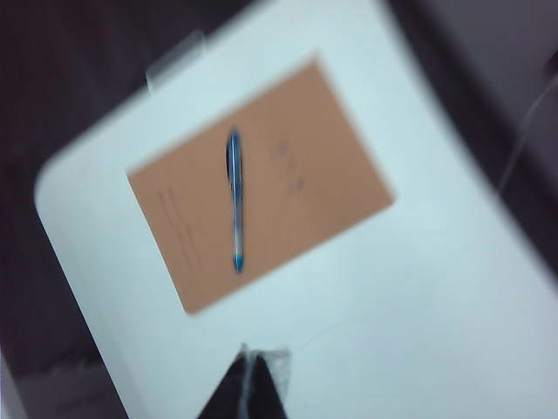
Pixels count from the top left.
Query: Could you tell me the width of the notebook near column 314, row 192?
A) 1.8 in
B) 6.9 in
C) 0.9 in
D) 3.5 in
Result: B) 6.9 in
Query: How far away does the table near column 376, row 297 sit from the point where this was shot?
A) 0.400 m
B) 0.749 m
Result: A) 0.400 m
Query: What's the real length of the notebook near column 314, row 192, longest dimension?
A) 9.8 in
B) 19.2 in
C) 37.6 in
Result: A) 9.8 in
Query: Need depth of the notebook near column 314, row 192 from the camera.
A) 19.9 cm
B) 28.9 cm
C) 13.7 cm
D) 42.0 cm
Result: D) 42.0 cm
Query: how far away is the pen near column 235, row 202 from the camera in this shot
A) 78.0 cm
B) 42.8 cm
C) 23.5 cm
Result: B) 42.8 cm
